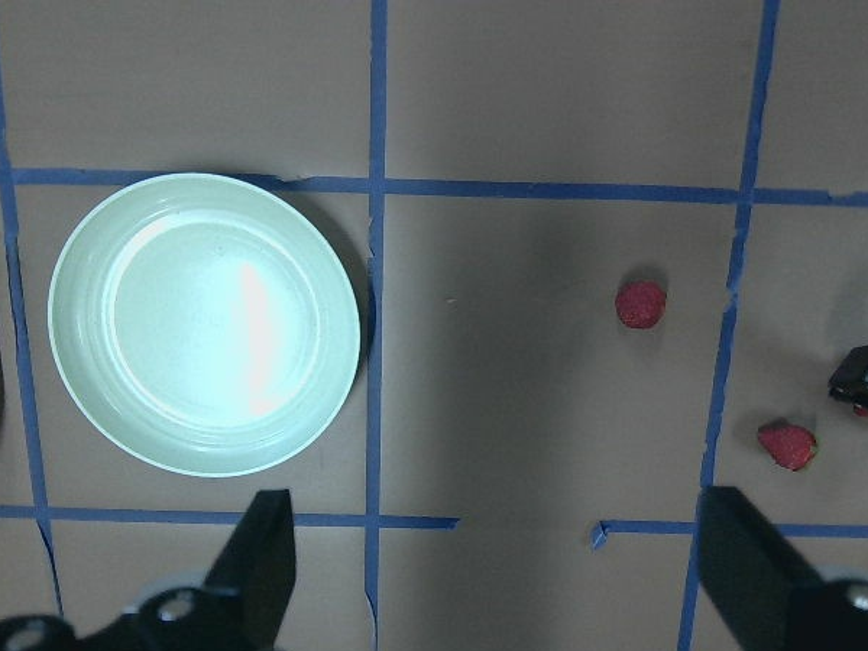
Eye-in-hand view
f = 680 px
[INFO] the strawberry near <789, 441> distance from viewpoint: 45.3 cm
[INFO] sideways alignment to the strawberry near <789, 441>: right 21.2 cm
[INFO] remaining end effector advance to the plate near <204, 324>: 28.6 cm
[INFO] hand lateral shift for the plate: left 17.6 cm
